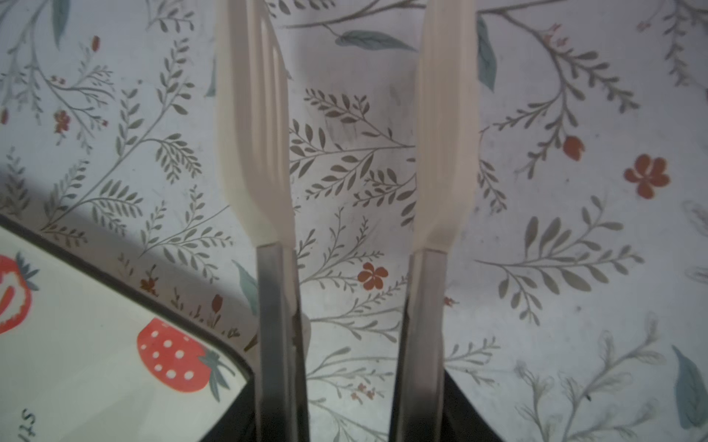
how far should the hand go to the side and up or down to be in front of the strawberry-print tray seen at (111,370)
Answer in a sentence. To line the gripper up with the strawberry-print tray seen at (111,370), it should move 14.9 centimeters left and 6.4 centimeters down.
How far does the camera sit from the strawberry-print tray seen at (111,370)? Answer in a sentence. Along the camera's viewing axis, the strawberry-print tray seen at (111,370) is 15.5 centimeters out.
